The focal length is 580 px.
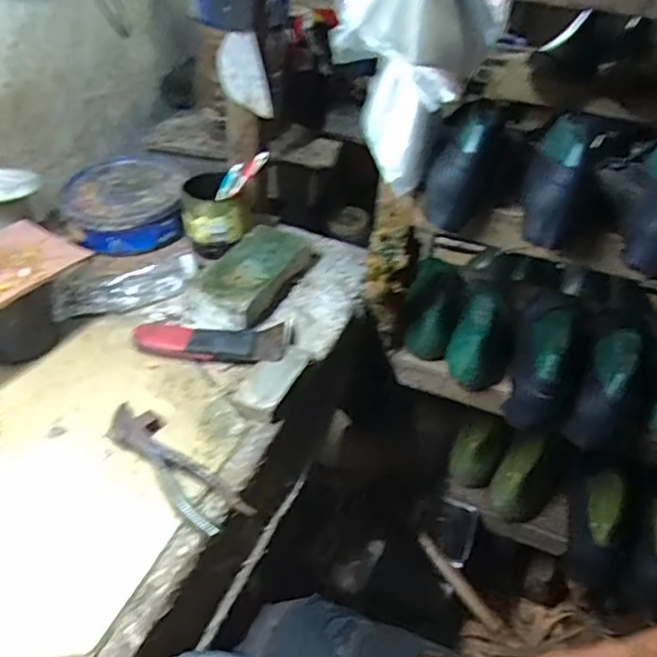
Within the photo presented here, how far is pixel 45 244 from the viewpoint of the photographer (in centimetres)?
67.5

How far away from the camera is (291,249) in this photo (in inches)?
31.49

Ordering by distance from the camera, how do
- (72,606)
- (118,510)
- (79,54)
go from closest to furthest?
(72,606)
(118,510)
(79,54)

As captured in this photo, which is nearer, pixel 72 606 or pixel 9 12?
pixel 72 606

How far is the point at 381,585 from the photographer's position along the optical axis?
36.25 inches

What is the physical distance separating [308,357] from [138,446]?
21.0cm

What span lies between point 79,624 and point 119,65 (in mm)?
998

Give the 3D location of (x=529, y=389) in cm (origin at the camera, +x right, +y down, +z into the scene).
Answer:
(25.4, 7.7, 73.7)

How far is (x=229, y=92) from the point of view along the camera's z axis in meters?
0.86

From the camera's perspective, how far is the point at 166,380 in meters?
0.65

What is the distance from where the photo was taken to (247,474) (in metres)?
0.56

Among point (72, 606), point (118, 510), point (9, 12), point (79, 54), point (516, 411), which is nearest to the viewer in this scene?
point (72, 606)

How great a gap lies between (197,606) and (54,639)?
11.4 centimetres

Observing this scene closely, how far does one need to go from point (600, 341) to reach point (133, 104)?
3.190 ft

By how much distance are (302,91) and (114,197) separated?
0.54 meters

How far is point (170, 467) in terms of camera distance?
54.8 centimetres

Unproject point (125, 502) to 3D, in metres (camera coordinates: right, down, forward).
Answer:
(-0.189, 0.162, 0.543)

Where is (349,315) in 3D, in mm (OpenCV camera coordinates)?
(26, -17, 746)

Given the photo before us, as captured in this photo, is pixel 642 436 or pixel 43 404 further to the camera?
pixel 642 436

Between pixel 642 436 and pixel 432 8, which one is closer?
pixel 432 8

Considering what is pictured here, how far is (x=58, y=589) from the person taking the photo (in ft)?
1.63

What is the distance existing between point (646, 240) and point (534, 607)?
0.73m

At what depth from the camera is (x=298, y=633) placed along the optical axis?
48.6 centimetres
